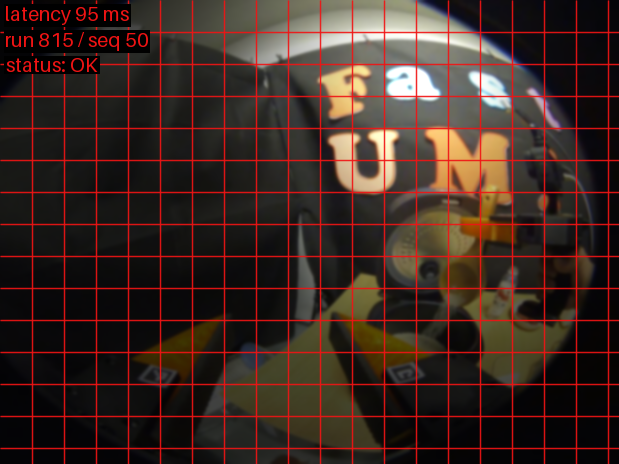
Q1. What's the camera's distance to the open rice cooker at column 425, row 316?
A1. 396 mm.

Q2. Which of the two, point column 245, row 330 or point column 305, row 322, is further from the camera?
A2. Point column 305, row 322.

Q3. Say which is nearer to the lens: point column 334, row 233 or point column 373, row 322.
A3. Point column 373, row 322.

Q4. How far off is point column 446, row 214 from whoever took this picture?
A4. 321 mm.

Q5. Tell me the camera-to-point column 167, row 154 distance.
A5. 499 mm.

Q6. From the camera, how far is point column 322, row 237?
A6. 1218 mm.

